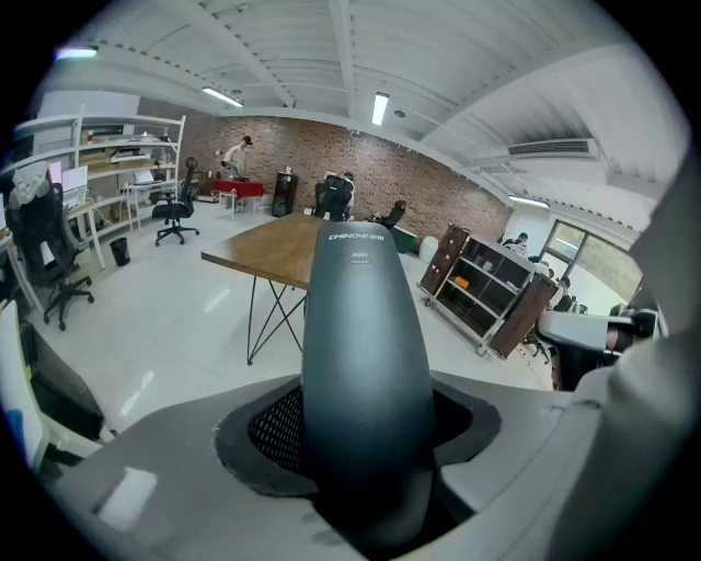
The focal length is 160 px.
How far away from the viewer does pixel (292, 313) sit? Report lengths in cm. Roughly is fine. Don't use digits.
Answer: one hundred twenty-one centimetres
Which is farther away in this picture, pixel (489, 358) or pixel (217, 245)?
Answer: pixel (489, 358)
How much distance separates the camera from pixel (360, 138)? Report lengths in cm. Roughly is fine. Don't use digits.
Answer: two hundred eighty-two centimetres
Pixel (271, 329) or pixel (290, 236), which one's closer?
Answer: pixel (290, 236)
